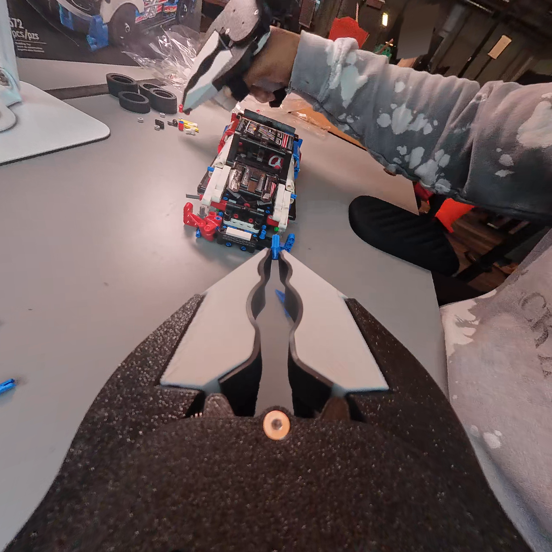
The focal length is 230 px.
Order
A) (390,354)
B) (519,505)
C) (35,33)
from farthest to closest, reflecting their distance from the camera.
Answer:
(35,33), (519,505), (390,354)

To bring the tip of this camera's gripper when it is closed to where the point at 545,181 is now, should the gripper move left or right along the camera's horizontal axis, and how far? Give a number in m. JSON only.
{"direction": "right", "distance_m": 0.319}

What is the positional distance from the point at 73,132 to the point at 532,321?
52.6cm

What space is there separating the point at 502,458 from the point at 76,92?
2.098 ft

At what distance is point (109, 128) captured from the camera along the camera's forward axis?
317 mm

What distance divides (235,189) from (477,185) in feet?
1.094

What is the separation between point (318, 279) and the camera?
0.353 ft

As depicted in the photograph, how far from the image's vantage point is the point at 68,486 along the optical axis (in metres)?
0.046

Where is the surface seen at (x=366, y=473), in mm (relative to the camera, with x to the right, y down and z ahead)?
(17, 38, 45)

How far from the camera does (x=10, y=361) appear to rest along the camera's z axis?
5.31 inches

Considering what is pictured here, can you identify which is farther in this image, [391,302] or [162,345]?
[391,302]

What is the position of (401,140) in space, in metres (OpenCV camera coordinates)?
(0.185, -0.201, 0.343)

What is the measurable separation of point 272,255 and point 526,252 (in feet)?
2.751

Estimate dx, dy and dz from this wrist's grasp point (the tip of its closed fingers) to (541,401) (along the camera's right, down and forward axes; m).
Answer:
(0.196, 0.107, 0.018)

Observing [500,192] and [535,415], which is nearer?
[535,415]

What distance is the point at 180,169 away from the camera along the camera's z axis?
0.309 meters

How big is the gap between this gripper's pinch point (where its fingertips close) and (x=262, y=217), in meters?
0.105

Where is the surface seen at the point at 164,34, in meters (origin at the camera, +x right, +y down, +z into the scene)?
(-0.231, -0.497, 0.477)

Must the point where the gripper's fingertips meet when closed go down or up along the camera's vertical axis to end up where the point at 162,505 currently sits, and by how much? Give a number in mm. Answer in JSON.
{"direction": "down", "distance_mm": 55}

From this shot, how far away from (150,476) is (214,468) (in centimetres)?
1.2

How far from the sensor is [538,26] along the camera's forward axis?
3.811 m

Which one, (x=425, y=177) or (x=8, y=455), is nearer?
(x=8, y=455)

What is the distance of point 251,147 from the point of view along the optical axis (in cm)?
28.3

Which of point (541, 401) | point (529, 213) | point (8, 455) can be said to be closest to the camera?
point (8, 455)

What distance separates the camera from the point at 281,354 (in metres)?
0.190

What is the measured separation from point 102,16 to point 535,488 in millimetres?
794

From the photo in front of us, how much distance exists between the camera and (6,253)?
0.172m
